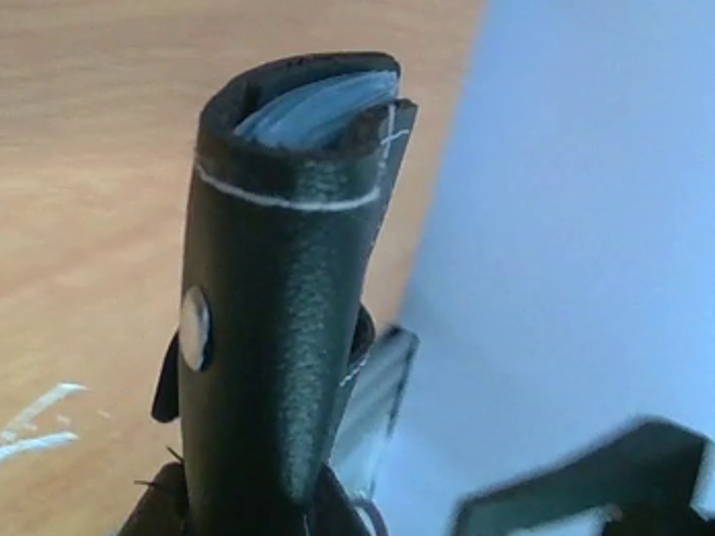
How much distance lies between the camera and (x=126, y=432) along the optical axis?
0.305 meters

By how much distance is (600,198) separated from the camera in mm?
577

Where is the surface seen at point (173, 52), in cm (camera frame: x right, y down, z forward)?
(-5.8, -6.8, 24.4)

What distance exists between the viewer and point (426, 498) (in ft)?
2.318

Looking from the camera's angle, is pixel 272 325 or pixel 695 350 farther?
pixel 695 350

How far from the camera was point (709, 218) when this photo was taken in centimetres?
55.6

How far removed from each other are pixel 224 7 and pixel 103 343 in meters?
0.121

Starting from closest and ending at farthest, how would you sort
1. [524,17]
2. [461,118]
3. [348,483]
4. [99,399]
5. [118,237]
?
[118,237], [99,399], [524,17], [461,118], [348,483]

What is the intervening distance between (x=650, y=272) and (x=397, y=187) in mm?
201

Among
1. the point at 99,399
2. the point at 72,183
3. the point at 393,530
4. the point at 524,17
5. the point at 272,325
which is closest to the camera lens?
the point at 272,325

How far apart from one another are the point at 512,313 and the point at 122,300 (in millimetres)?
408

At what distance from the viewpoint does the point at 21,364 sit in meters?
0.232

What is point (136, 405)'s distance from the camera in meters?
0.304

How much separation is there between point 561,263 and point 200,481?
0.554 metres

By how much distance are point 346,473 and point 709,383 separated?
0.260 metres

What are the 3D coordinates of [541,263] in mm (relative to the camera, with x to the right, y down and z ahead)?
(130, -4, 607)

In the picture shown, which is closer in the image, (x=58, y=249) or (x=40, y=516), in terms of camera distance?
(x=58, y=249)

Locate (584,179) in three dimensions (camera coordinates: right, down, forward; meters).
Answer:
(0.154, -0.062, 0.577)

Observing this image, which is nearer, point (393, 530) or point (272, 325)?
point (272, 325)

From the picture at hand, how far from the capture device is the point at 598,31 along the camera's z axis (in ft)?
1.788

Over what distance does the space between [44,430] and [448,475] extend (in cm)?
48.5

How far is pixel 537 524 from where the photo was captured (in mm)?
199

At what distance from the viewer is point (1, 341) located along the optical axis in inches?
8.65
